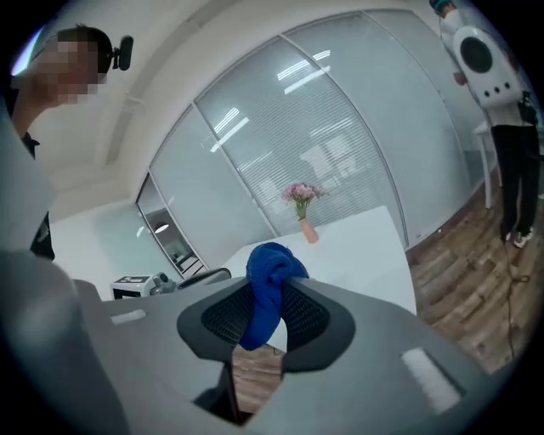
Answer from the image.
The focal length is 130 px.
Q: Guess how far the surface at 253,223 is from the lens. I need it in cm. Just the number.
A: 118.7
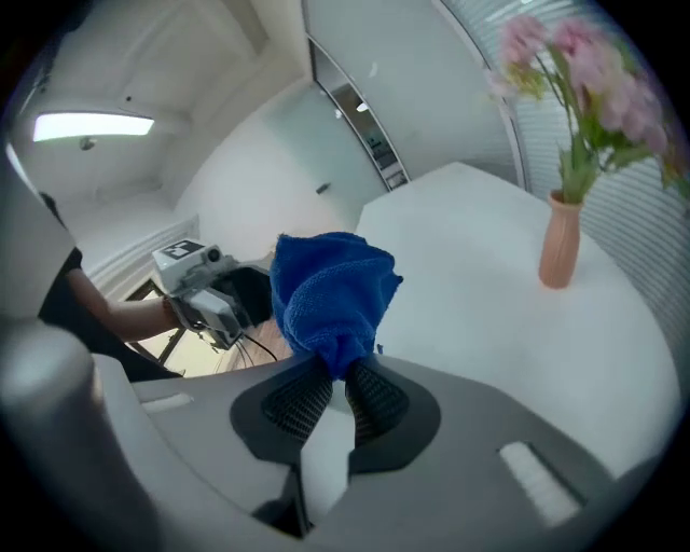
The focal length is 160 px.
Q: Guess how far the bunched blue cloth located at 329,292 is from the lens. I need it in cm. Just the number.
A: 9.7
